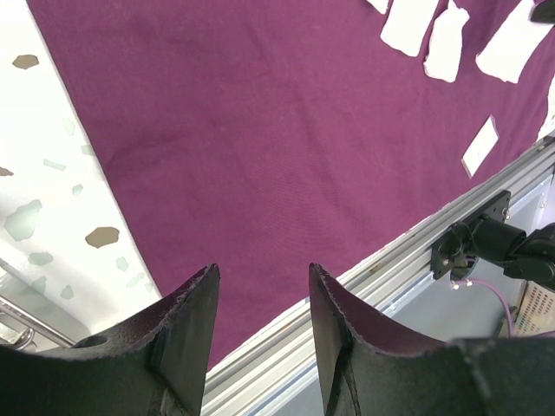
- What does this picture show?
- A black gripper is held over a maroon cloth with several white pieces near its upper right edge, beside a speckled white surface and a metal rail.
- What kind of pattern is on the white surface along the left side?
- It has scattered irregular flecks in pale grey-green and brown, like terrazzo.
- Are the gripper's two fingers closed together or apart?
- They are apart, with an open gap between them.
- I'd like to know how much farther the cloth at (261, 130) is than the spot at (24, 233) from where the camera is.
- 6.0 centimeters.
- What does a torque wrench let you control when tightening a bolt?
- It lets you control how much turning force is applied to the bolt.
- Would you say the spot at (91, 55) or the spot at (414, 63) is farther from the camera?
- The spot at (414, 63).
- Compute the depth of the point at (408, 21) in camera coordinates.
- 28.2 centimeters.
